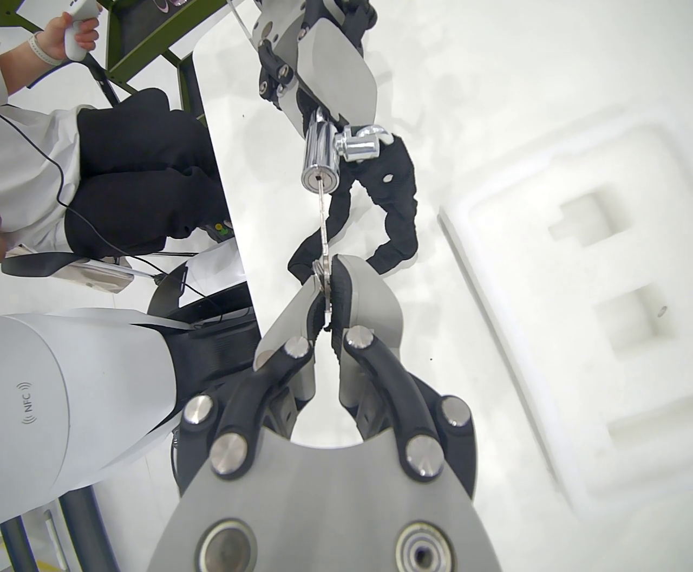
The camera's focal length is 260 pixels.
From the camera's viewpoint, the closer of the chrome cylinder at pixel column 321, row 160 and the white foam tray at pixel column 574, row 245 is the chrome cylinder.
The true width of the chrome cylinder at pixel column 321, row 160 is 1.7 cm.
